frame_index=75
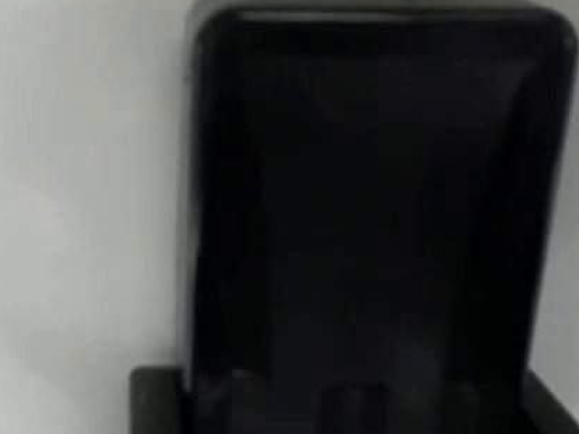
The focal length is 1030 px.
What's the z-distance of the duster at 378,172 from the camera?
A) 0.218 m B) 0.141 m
B
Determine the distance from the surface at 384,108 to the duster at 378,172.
0.008 m.
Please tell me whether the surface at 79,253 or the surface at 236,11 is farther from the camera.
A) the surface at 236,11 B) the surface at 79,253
B
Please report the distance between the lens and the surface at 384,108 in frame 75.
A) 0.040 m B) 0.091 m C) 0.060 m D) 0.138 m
D
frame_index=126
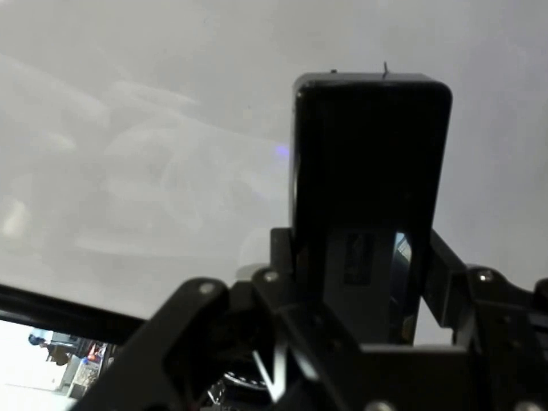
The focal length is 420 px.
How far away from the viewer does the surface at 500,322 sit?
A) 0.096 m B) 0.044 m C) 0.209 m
A
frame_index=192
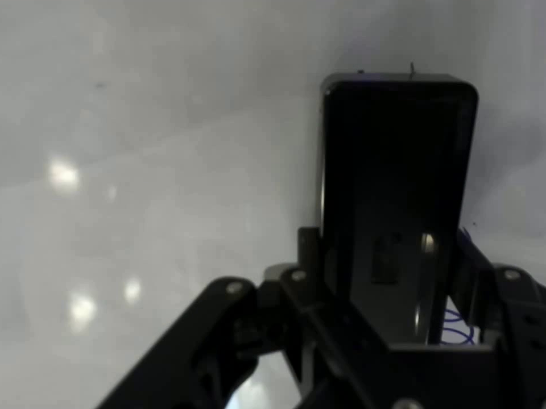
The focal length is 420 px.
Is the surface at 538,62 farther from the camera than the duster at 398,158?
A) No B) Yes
B
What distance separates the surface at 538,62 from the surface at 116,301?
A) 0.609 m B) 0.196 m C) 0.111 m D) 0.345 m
B
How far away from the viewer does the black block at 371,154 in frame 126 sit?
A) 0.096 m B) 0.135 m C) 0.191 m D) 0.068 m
B
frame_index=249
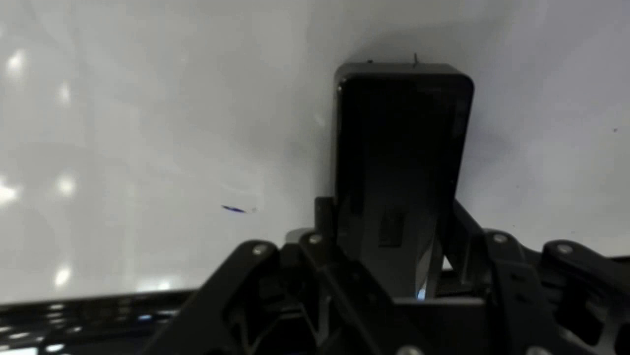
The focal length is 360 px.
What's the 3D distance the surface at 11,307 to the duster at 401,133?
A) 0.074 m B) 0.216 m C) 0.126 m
B
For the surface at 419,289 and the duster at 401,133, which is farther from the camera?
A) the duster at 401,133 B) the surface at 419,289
B
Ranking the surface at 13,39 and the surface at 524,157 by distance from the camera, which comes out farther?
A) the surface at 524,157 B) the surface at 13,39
A
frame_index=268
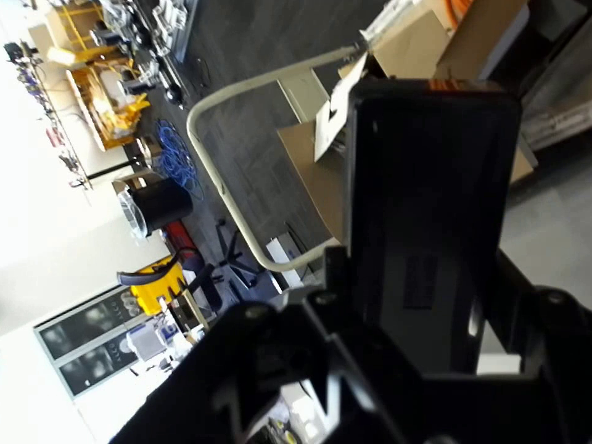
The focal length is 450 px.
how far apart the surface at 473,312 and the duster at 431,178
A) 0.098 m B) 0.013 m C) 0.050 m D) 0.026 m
C
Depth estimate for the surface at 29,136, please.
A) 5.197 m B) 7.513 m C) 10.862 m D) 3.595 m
A
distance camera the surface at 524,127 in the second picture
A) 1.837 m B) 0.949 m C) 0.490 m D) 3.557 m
C
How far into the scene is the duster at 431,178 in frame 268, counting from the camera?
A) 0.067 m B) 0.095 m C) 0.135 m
C
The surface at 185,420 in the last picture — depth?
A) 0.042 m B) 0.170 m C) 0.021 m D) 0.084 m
D
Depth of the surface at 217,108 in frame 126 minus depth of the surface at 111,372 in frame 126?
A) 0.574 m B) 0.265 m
B
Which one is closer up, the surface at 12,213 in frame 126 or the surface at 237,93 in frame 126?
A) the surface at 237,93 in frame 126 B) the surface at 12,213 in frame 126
B
